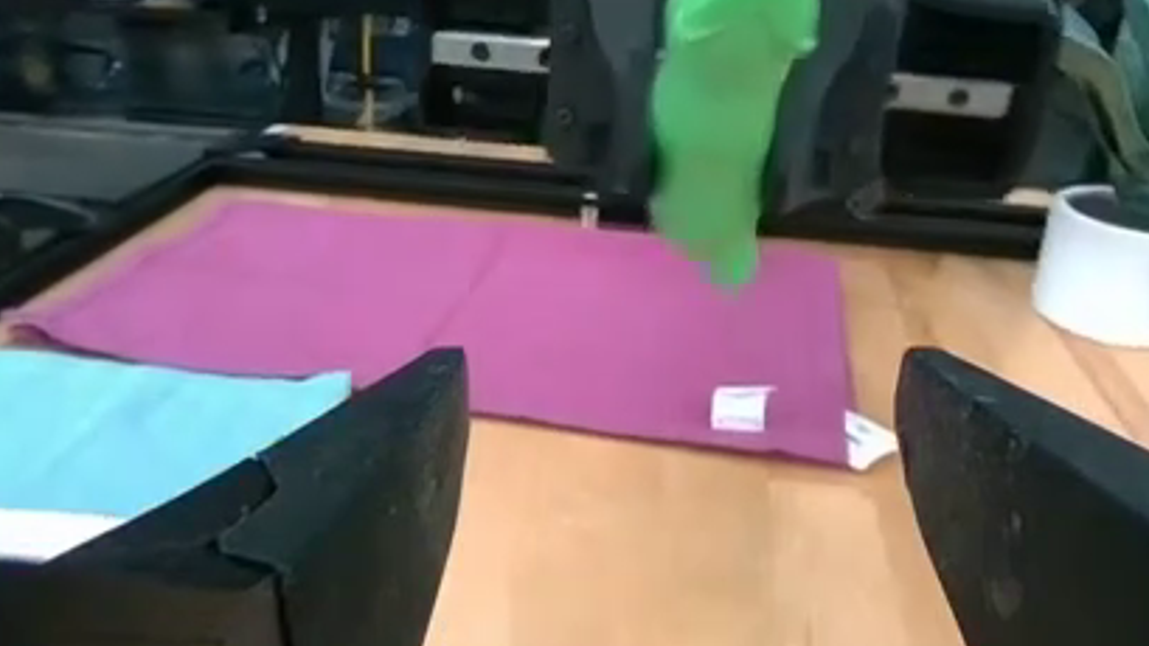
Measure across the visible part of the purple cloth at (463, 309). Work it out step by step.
Physical size ≈ 45.4 cm
Endpoints: (121, 265), (845, 358)
Size in the image = √((845 - 121)² + (358 - 265)²) = 730 px
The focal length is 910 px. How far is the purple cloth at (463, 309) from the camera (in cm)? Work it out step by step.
Distance = focal length · physical size / size in the image = 910 · 45.4 / 730 = 56.6 cm
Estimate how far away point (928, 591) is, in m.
0.356
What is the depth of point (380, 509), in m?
0.076
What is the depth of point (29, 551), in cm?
24.1
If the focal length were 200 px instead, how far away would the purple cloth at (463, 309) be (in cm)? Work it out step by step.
Distance = focal length · physical size / size in the image = 200 · 45.4 / 730 = 12.4 cm
